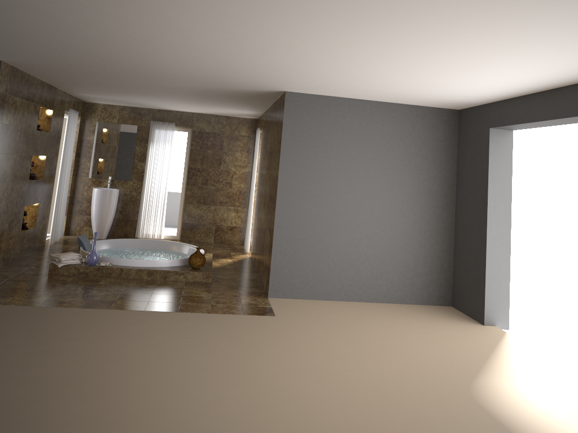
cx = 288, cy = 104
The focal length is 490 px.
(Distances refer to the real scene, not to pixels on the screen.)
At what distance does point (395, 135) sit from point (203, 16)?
370 cm

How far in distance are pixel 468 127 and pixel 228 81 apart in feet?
10.0

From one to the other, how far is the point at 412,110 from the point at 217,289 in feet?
11.0

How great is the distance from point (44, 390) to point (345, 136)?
4075 millimetres

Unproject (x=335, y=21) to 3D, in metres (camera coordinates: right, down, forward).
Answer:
(0.30, -0.54, 3.19)

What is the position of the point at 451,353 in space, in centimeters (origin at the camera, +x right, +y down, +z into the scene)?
(147, 226, 441)

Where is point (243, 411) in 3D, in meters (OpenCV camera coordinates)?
(-0.28, 1.92, 3.05)

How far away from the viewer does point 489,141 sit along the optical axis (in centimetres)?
568

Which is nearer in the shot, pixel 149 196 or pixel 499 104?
pixel 499 104

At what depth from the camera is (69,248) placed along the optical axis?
25.4 ft

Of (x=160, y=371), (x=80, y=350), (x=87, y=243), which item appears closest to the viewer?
(x=160, y=371)

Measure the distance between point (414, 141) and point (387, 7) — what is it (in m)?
3.78

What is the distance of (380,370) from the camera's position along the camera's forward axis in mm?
3883

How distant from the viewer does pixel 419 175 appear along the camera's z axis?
6.27m

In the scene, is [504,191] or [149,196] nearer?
[504,191]

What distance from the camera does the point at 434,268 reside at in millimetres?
6151

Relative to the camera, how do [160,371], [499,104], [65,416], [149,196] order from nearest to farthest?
[65,416], [160,371], [499,104], [149,196]

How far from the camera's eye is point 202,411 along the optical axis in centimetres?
300

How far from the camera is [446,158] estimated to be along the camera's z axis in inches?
250

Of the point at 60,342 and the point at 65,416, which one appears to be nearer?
the point at 65,416

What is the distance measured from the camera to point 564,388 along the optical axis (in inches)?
151

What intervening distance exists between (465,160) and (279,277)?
2.73 m

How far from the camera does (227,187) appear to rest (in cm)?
962
